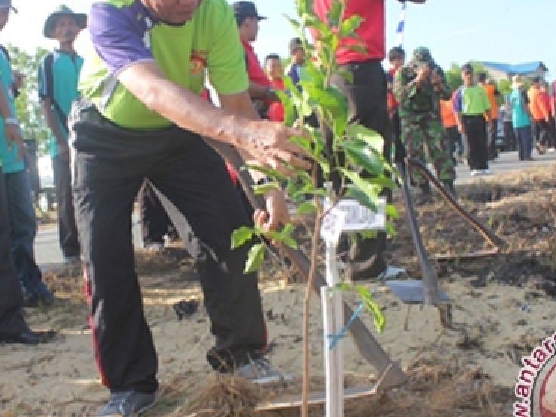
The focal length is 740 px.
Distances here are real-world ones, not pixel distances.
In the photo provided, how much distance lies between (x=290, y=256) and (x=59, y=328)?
2.31 meters

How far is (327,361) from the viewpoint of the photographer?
1.92 meters

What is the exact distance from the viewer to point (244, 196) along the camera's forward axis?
5.86m

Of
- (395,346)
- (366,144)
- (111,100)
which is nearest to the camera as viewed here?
(366,144)

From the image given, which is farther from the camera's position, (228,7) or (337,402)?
(228,7)

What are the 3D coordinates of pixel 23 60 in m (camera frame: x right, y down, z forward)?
(-10.44, -6.08, 29.74)

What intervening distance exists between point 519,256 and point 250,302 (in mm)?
2266

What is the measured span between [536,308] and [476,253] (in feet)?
2.87

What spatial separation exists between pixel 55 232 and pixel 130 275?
7.59 metres

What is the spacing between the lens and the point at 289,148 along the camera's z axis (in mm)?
1747

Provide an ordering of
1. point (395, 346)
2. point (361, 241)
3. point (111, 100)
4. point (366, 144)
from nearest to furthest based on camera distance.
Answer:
1. point (366, 144)
2. point (111, 100)
3. point (395, 346)
4. point (361, 241)

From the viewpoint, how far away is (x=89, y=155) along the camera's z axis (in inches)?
107

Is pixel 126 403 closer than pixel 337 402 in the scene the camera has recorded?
No

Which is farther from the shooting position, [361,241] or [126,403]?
[361,241]

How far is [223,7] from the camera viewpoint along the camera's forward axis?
2.70 metres

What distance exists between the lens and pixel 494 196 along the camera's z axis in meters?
8.58

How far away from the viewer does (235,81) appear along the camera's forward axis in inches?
107

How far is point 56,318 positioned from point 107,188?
203 centimetres

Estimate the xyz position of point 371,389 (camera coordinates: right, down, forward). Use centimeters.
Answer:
(29, 56, 234)

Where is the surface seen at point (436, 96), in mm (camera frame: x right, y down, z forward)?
(1779, -1267, 8466)

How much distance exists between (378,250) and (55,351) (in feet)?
5.89

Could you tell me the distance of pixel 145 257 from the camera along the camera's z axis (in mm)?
5892

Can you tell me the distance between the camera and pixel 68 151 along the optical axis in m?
5.60
